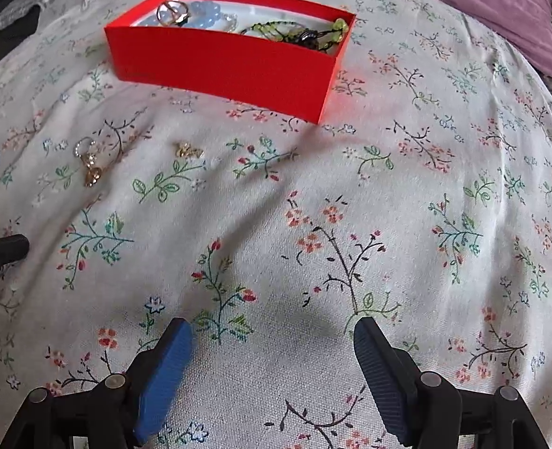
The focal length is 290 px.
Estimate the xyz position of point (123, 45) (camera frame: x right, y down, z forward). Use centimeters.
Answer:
(-11.9, -14.4, 17.3)

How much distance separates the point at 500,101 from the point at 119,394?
1.304 feet

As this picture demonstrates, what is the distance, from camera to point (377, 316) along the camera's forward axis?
133mm

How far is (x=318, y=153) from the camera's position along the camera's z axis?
172 mm

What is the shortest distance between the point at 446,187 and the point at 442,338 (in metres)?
0.10

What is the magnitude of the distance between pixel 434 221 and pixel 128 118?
8.55 inches

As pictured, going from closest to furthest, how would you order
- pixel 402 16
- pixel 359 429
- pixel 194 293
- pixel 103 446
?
pixel 103 446 < pixel 359 429 < pixel 194 293 < pixel 402 16

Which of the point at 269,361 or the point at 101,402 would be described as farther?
the point at 269,361

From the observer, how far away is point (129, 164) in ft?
0.53

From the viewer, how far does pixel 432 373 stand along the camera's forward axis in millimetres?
70

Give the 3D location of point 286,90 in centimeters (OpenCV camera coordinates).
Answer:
(0.7, -9.0, 18.0)

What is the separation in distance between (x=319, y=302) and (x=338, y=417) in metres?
0.06

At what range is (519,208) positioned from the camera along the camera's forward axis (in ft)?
0.58

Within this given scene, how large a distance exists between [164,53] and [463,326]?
0.868 feet

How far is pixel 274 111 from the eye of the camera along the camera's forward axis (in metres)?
0.20

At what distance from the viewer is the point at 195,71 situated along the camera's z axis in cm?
18.5

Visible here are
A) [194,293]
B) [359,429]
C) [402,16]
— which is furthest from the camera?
[402,16]

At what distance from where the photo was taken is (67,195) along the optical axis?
0.497 feet

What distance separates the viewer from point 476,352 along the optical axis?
0.12 metres

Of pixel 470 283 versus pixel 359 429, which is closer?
pixel 359 429

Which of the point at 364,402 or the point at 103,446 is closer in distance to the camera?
the point at 103,446

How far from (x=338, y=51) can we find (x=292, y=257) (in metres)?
0.12

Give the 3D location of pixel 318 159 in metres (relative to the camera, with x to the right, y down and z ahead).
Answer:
(0.025, -0.039, 0.168)
